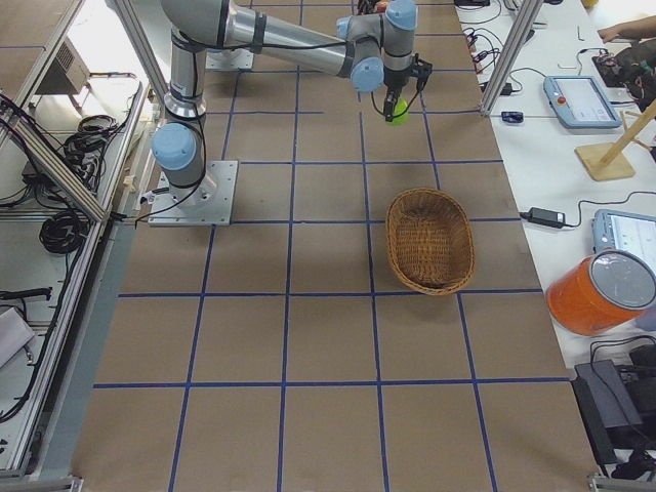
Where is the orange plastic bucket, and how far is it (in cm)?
(602, 291), 92.0 cm
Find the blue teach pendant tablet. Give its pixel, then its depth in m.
(578, 103), 1.520 m
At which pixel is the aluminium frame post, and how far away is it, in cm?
(526, 22), 109.8 cm
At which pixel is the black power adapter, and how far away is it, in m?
(539, 216), 1.254 m
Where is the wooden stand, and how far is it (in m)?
(604, 162), 1.371 m
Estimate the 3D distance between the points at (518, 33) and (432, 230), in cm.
64.3
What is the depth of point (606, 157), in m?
1.365
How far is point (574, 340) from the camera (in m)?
1.066
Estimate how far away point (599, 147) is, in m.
1.420
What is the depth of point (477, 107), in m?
1.414
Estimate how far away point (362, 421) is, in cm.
90.4
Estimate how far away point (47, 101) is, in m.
2.423
